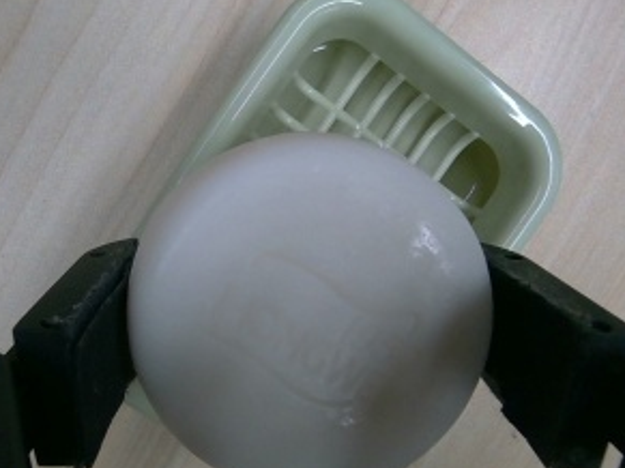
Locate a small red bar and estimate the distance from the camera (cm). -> Not in view
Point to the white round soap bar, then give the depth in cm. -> x=312, y=305, 7.5 cm
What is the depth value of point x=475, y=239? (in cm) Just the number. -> 8.3
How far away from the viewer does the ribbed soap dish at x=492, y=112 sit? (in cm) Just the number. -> 12.6
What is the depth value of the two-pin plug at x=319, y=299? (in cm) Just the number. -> No two-pin plug in this image
